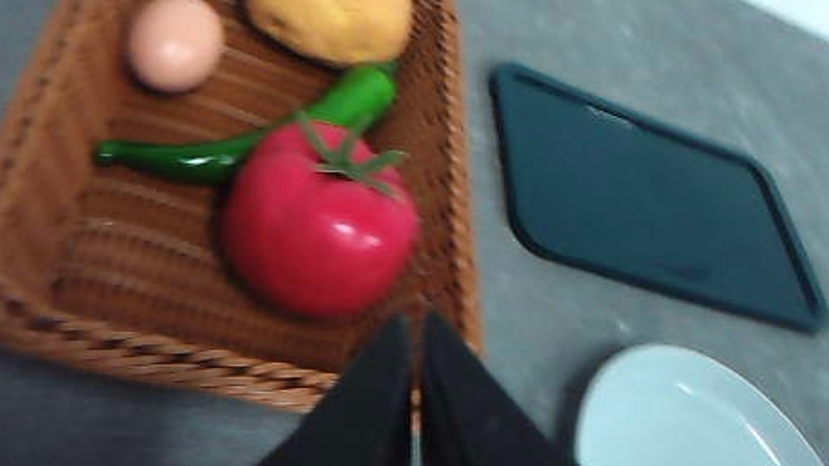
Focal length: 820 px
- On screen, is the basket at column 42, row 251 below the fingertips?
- no
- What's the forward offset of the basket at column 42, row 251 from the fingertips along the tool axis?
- approx. 16.8 centimeters
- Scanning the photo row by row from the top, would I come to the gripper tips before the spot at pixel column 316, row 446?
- yes
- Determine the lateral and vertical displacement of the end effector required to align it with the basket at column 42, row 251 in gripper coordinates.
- 13.9 centimeters left; 7.5 centimeters down
